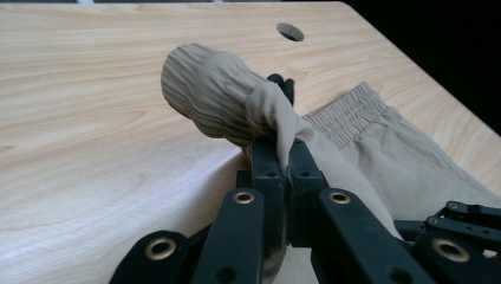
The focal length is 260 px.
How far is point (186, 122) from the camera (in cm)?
25.0
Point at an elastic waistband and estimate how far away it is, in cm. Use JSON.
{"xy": [342, 120], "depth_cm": 32.4}
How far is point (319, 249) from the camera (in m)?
0.074
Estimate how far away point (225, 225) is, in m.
0.061
